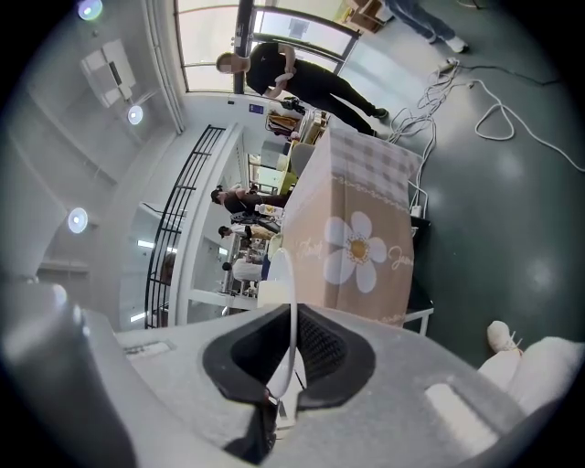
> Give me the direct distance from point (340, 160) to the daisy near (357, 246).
About 0.220 metres
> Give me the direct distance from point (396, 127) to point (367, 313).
About 1.414 metres
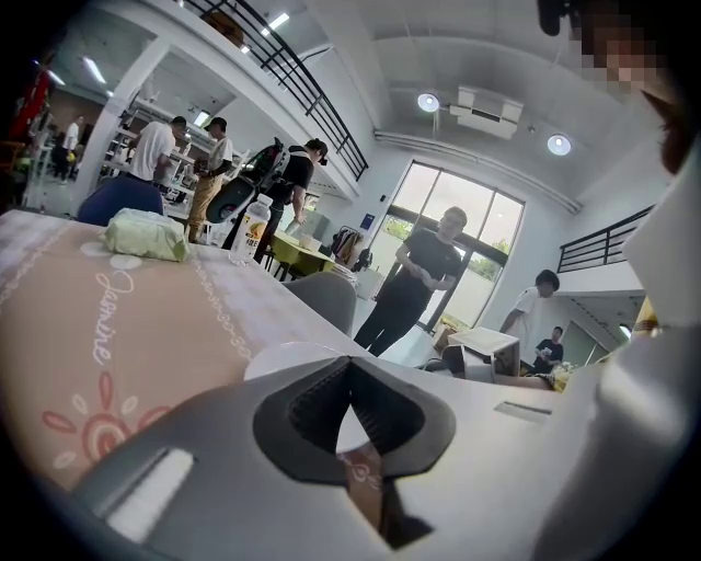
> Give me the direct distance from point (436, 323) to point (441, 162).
About 4.298 metres
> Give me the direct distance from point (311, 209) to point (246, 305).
About 5.380 metres
